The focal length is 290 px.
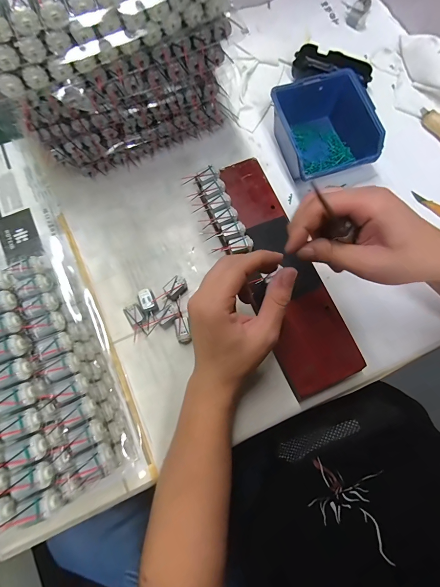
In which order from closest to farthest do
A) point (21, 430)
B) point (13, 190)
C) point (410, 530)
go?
point (21, 430), point (410, 530), point (13, 190)

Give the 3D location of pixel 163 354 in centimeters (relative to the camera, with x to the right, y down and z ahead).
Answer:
(-6.8, 7.3, 34.4)

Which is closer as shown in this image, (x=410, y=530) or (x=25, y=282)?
(x=25, y=282)

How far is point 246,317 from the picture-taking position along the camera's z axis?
0.255 m

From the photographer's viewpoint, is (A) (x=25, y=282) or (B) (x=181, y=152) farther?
(B) (x=181, y=152)

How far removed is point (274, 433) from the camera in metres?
0.432

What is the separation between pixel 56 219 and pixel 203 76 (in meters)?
0.251

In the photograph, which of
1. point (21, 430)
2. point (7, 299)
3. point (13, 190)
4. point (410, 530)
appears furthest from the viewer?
point (13, 190)

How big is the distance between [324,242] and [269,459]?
340 mm

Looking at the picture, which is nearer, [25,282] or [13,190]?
[25,282]

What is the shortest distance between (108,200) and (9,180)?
14.0 cm

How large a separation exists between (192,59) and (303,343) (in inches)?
12.76

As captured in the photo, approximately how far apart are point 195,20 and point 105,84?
105 mm

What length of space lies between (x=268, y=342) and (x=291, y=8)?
0.558 metres

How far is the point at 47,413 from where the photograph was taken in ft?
0.851

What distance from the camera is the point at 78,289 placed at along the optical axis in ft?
1.156

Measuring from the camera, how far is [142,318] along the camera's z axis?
0.342 meters

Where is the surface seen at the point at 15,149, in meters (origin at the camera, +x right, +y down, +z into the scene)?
(-0.286, -0.202, 0.402)

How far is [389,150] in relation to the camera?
0.408 metres

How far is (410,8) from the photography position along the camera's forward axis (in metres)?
0.433

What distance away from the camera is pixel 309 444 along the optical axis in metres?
0.395

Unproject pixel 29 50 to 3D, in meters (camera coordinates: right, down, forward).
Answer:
(-0.156, -0.199, 0.235)

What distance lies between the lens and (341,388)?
0.338 m
